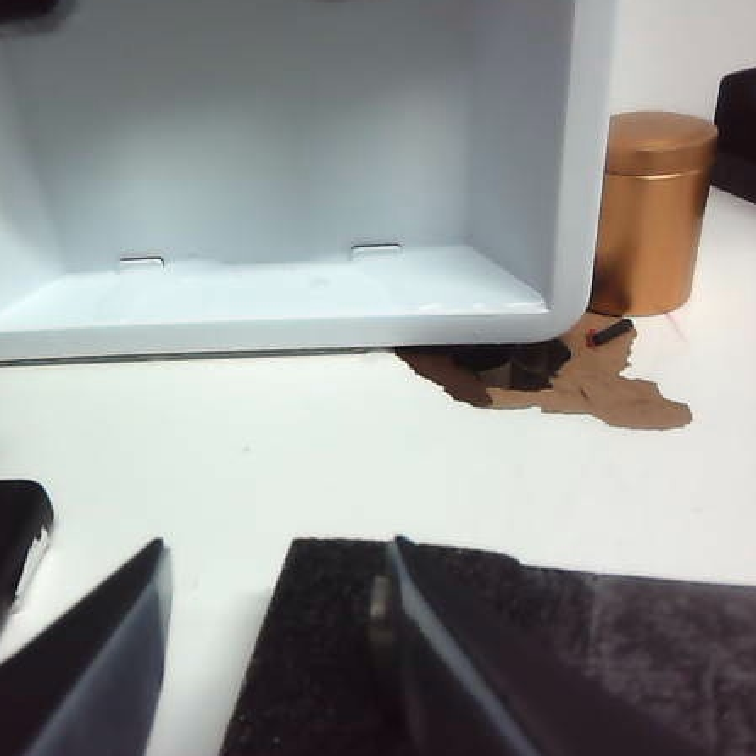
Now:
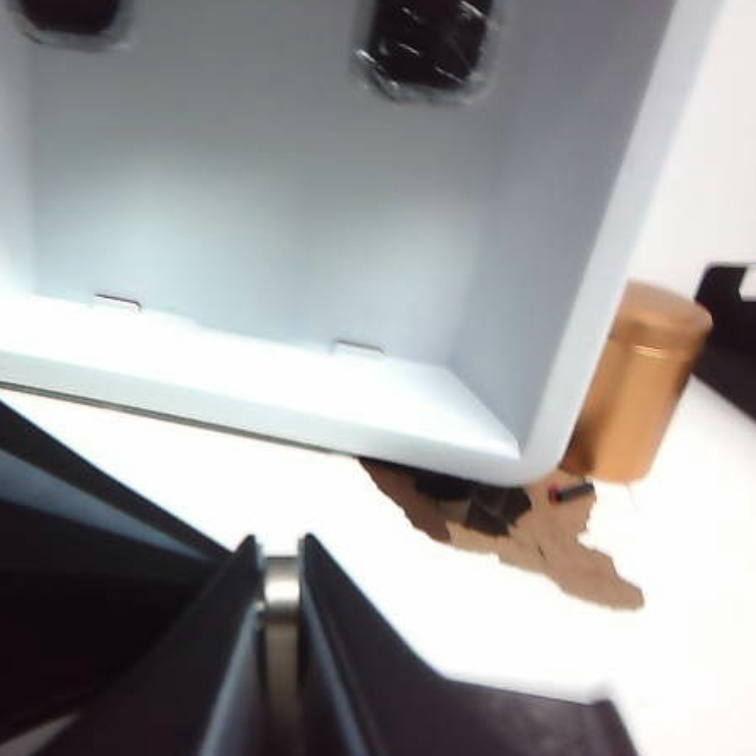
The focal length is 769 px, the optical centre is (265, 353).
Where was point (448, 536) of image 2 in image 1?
[489, 400]
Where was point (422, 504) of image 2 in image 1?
[462, 377]
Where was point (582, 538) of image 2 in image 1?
[624, 372]
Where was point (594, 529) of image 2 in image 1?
[635, 362]
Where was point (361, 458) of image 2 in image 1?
[397, 349]
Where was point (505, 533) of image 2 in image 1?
[547, 385]
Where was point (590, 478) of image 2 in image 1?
[628, 316]
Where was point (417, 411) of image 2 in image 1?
[440, 292]
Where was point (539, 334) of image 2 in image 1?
[533, 187]
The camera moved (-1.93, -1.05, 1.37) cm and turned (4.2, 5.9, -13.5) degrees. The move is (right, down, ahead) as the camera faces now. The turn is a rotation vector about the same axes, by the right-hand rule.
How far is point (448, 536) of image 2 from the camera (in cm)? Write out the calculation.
Match in image 1: (489, 400)
Lens distortion: small
Without the rotation = (489, 400) rotated by (-4.2, -5.9, 13.5) degrees = (384, 496)
Shift in x = 384 − 448 = -64 px
Pixels from centre = 384 − 265 = 119 px
Depth = (focal length × move right − pixels from centre × move ahead) ÷ shift = (769 × (-1.93) − 119 × 1.37) ÷ (-64) = (-1484.17 − 163.03) ÷ (-64) = -1647.2 ÷ (-64) = 25.7 cm
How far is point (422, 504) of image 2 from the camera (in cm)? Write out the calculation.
Match in image 1: (462, 377)
Lens distortion: small
Without the rotation = (462, 377) rotated by (-4.2, -5.9, 13.5) degrees = (364, 468)
Shift in x = 364 − 422 = -58 px
Pixels from centre = 364 − 265 = 99 px
Depth = (focal length × move right − pixels from centre × move ahead) ÷ shift = (769 × (-1.93) − 99 × 1.37) ÷ (-58) = (-1484.17 − 135.63) ÷ (-58) = -1619.8 ÷ (-58) = 27.9 cm
